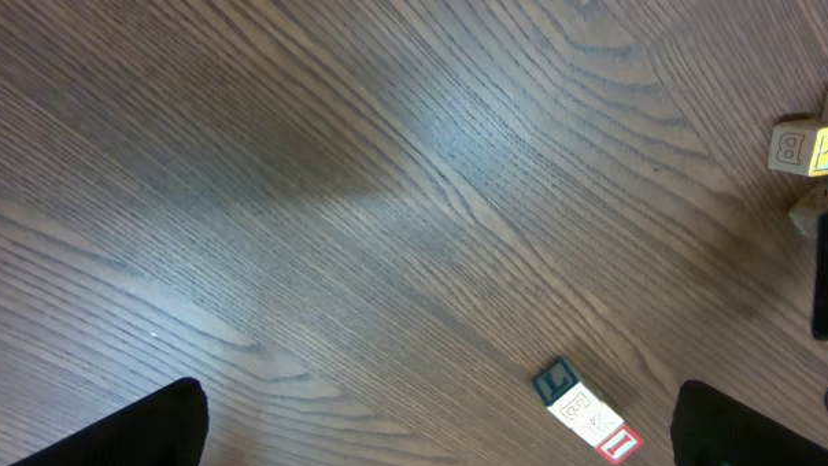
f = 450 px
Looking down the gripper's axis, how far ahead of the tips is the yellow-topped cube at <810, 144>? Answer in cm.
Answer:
19.9 cm
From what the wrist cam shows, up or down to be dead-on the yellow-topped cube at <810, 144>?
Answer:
up
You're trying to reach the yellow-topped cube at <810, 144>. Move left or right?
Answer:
right
